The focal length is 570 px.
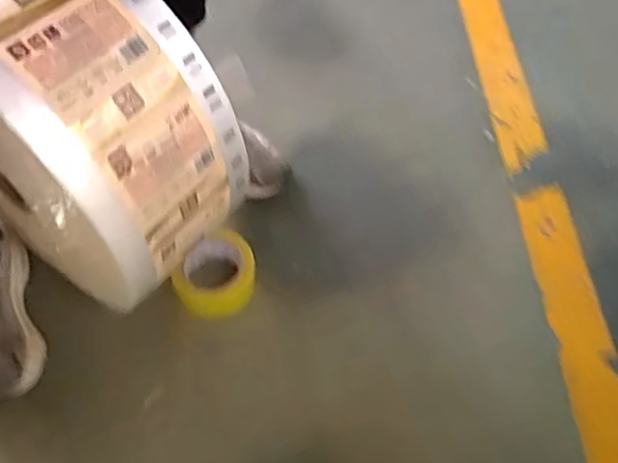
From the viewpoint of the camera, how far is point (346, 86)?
1.039 meters

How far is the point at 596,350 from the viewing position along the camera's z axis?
0.768 metres

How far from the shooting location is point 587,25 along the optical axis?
1.310 meters

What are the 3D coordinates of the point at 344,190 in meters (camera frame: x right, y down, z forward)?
(0.058, -0.067, 0.925)

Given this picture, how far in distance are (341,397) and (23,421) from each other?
0.382 meters

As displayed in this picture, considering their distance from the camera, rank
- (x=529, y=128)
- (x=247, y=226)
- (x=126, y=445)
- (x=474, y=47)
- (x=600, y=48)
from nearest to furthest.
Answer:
(x=126, y=445), (x=247, y=226), (x=529, y=128), (x=474, y=47), (x=600, y=48)

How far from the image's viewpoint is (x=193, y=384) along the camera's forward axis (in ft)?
2.422

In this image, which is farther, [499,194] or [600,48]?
[600,48]

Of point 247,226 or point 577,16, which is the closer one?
point 247,226

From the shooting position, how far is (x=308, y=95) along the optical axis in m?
1.027

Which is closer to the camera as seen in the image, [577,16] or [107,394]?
[107,394]

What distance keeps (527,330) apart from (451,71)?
0.498 meters

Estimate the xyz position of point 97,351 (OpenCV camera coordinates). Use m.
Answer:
(-0.273, 0.155, 0.735)

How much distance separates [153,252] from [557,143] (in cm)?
78.4

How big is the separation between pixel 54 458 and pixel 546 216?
0.761 meters

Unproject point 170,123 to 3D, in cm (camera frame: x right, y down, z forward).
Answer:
(-13.0, -10.2, 53.5)

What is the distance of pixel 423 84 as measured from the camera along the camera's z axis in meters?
1.031

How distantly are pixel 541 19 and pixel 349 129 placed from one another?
715 mm

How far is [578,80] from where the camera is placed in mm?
1282

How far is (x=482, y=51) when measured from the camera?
3.503 ft

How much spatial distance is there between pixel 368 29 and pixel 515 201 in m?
0.459

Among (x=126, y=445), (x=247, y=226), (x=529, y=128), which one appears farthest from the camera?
(x=529, y=128)

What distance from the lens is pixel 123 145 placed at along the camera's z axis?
1.661 ft
